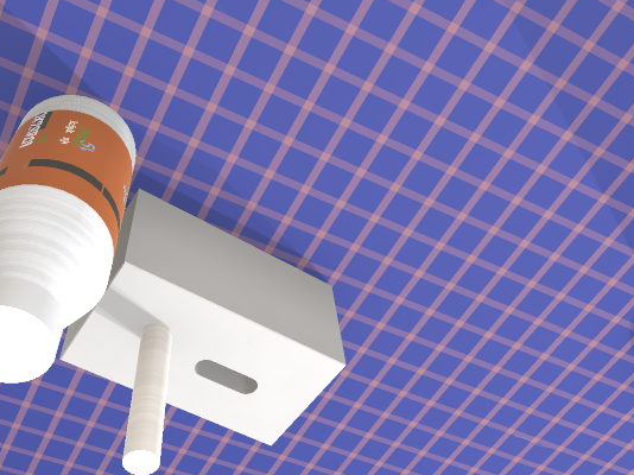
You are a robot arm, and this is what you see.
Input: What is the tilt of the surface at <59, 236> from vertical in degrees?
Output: 26°
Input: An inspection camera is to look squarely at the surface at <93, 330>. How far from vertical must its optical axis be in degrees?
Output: 0°
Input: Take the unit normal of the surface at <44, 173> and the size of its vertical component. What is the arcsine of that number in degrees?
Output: 0°
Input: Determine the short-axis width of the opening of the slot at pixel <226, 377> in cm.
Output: 1.0 cm
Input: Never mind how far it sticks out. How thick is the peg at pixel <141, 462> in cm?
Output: 1.3 cm
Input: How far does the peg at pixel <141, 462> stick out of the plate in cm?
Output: 6.5 cm
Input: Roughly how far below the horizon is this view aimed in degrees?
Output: 55°
